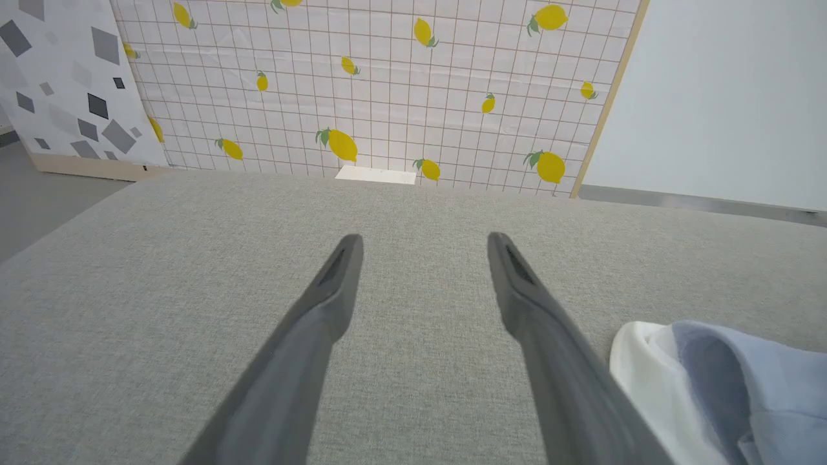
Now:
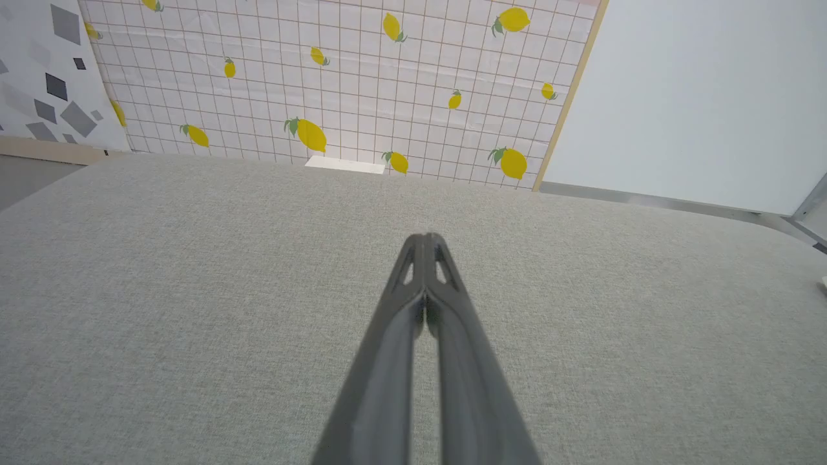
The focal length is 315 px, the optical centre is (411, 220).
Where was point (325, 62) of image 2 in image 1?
[356, 71]
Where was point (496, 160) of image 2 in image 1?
[532, 164]
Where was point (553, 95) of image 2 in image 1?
[593, 95]
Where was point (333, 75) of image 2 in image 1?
[364, 84]
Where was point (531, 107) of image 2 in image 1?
[569, 108]
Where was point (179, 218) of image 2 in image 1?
[225, 241]
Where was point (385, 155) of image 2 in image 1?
[416, 162]
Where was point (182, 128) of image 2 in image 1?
[217, 142]
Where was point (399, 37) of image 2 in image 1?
[430, 42]
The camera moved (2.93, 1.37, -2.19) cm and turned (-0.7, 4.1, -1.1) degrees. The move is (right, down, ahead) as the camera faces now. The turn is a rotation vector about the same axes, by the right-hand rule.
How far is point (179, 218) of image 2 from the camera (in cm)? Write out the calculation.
In image 1: (225, 241)
Lens distortion: small
Corrected for the turn = (225, 241) rotated by (0.7, -4.1, 1.1) degrees = (193, 234)
Disparity in y = 234 − 218 = 16 px
Pixels from centre = 234 − 220 = 14 px
Depth = (focal length × move down − pixels from centre × move ahead) / disparity = (315 × 1.37 − 14 × (-2.19)) / 16 = (431.55 − (-30.66)) / 16 = 462.21 / 16 = 28.9 cm
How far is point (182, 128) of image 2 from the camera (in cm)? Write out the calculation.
In image 1: (217, 142)
Lens distortion: small
Corrected for the turn = (217, 142) rotated by (0.7, -4.1, 1.1) degrees = (185, 130)
Disparity in x = 185 − 182 = 3 px, too small to triangulate
Depth ≈ 90.4 cm
